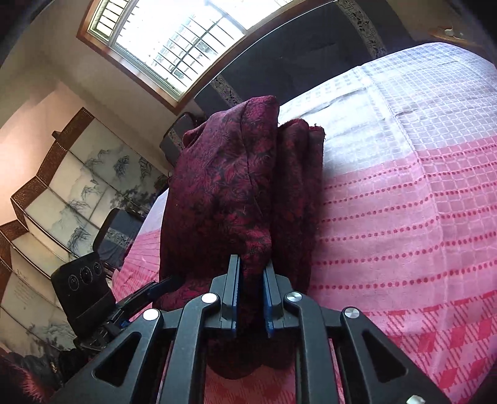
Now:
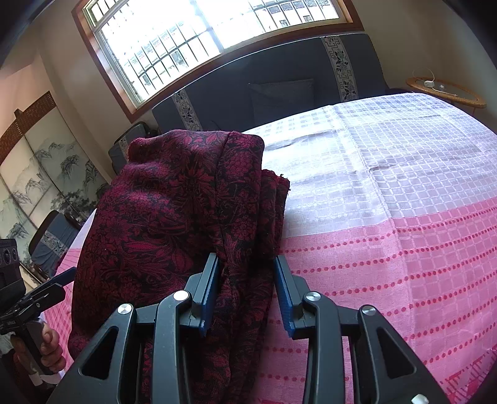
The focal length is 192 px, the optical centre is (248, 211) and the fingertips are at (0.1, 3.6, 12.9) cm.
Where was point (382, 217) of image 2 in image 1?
[408, 150]
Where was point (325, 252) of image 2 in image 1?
[365, 182]
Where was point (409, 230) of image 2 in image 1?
[432, 159]
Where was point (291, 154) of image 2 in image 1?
[331, 113]
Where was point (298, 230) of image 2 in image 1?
[343, 169]
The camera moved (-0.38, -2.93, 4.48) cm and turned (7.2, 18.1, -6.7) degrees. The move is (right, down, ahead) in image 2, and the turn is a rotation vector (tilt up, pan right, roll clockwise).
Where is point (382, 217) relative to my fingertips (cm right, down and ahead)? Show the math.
Match in image 1: (408, 150)
Lens distortion: too large to triangulate
Depth by eye ≈ 14.1 cm
Right of the camera ≈ 12.0 cm
Down from the camera ≈ 0.5 cm
Offset = (right, down, depth) − fingertips = (12.0, 0.5, 14.1) − (0.1, 3.6, 12.9) = (11.9, -3.1, 1.2) cm
Between the fingers? no
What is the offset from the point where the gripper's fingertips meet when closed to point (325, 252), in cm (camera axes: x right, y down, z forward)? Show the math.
Match in image 1: (365, 182)
Lens distortion: too large to triangulate
Depth by eye ≈ 14.7 cm
Right of the camera ≈ 6.4 cm
Down from the camera ≈ 3.3 cm
Offset = (right, down, depth) − fingertips = (6.4, 3.3, 14.7) − (0.1, 3.6, 12.9) = (6.3, -0.3, 1.8) cm
Between the fingers? no
